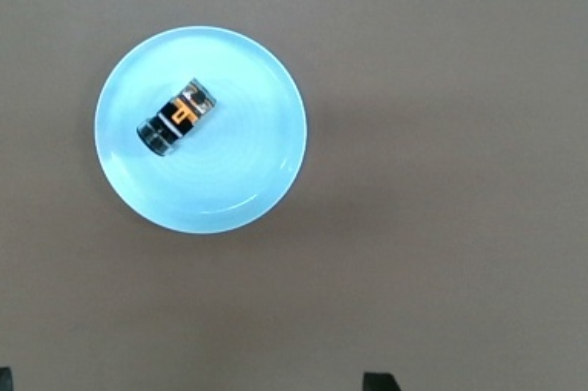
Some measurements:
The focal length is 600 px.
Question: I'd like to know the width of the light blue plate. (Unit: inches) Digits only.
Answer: 7.2

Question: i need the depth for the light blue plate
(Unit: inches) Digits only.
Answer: 21.3

